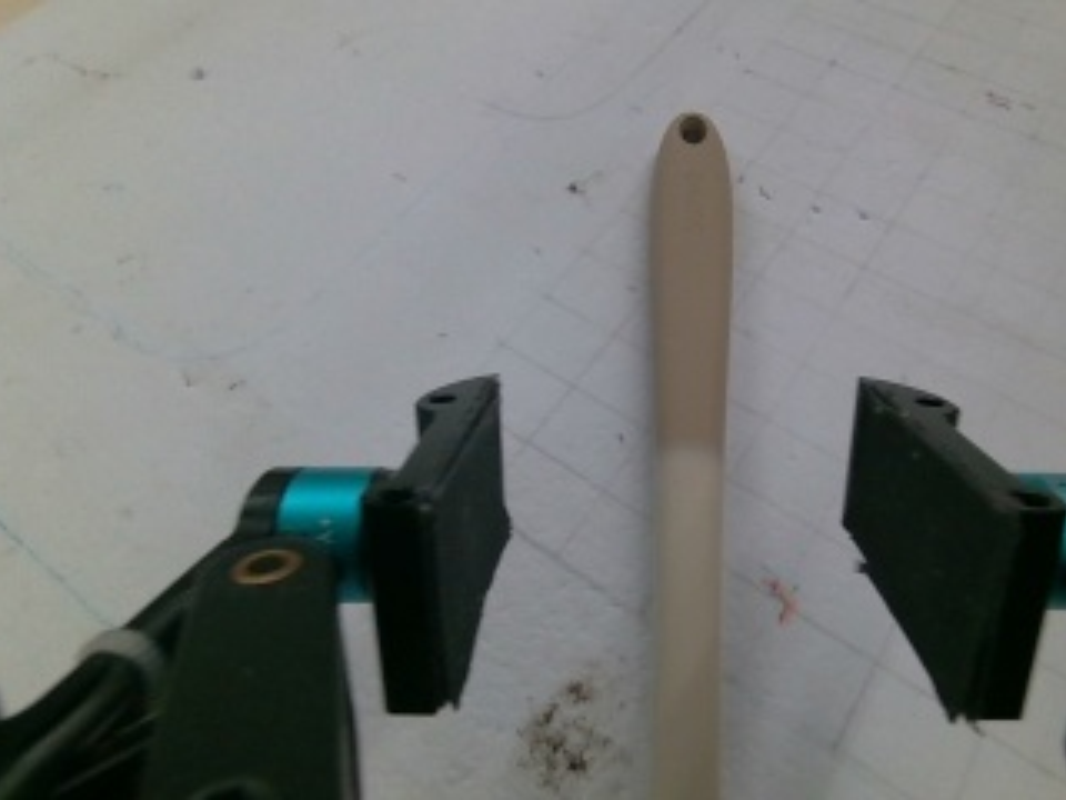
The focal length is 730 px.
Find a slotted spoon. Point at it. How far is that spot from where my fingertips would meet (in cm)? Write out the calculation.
Where the fingertips would meet: at (668, 447), depth ~ 11.4 cm
Slotted spoon: at (687, 451), depth ~ 17.9 cm
Forward = object depth - fingertip depth = 17.9 - 11.4 = 6.5 cm
Right of the fingertips ~ 1.0 cm
Down from the fingertips ~ 0.5 cm
Total distance = sqrt(forward**2 + right**2 + down**2) = sqrt(6.5**2 + 1.0**2 + 0.5**2) = 6.6 cm
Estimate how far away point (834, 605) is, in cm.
16.2
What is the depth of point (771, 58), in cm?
25.6
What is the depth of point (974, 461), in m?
0.078
